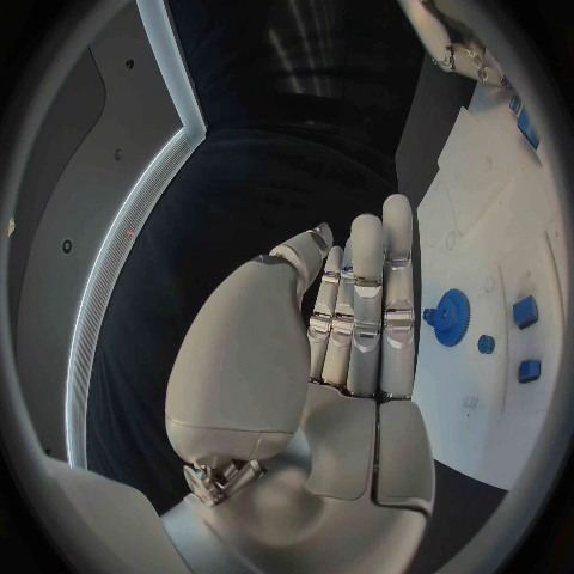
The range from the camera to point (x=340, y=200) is 74.8 cm.
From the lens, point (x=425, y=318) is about 19.0 cm away.
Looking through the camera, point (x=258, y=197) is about 81.9 cm away.
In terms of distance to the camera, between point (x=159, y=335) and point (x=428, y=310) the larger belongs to point (x=159, y=335).
